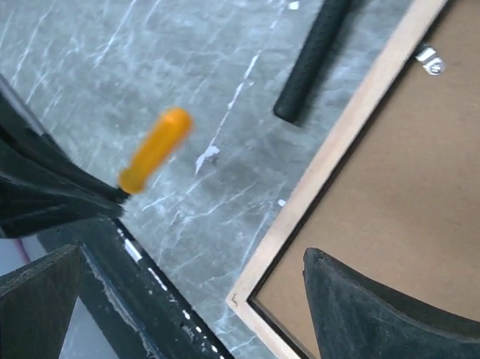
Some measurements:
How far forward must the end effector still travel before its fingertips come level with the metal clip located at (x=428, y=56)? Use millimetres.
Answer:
116 millimetres.
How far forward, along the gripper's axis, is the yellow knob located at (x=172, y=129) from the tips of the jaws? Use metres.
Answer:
0.072 metres.
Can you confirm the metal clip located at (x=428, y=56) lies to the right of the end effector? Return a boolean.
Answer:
True
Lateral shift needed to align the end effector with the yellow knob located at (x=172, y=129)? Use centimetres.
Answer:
Left by 1.2 centimetres.
